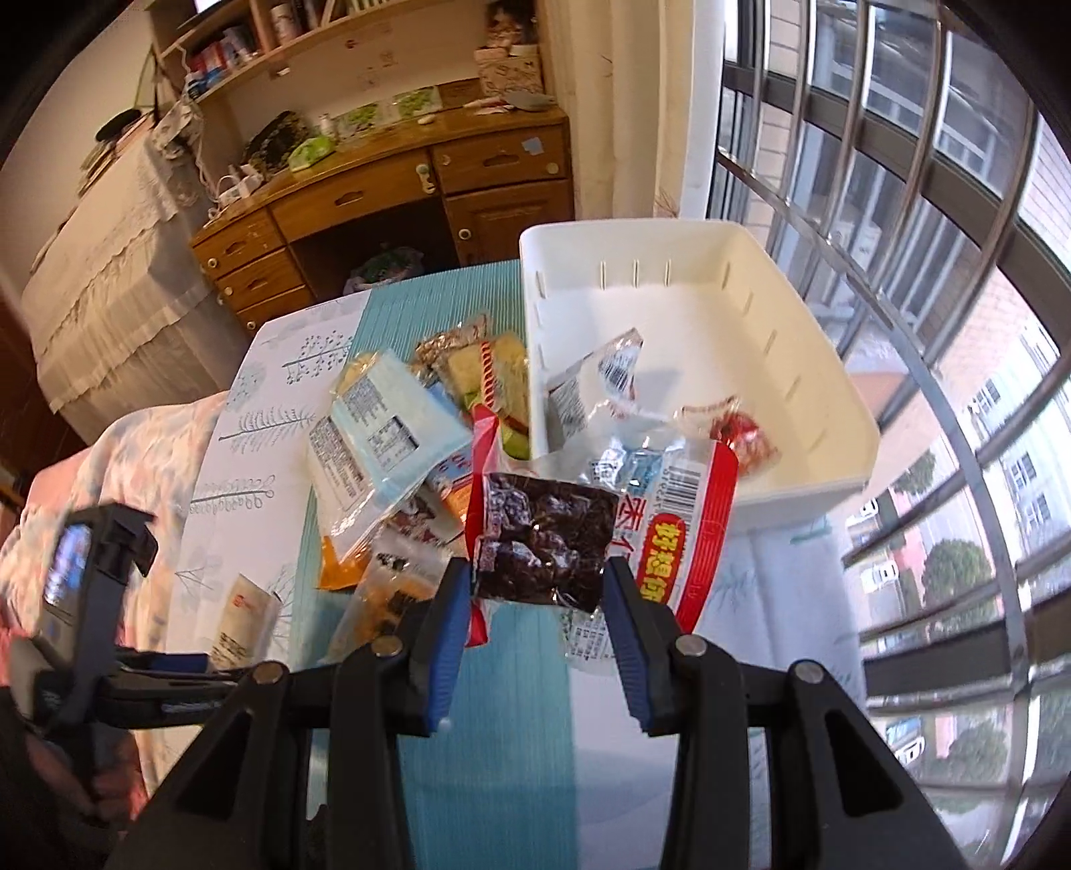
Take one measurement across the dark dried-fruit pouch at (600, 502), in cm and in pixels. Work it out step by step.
True size ≈ 5.9 cm
Edges: (589, 613), (607, 433)
Size in pixels = sqrt((607 - 589)^2 + (613 - 433)^2) = 181 px
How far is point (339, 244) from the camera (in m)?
1.18
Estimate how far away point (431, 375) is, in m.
0.36
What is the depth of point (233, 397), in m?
0.43
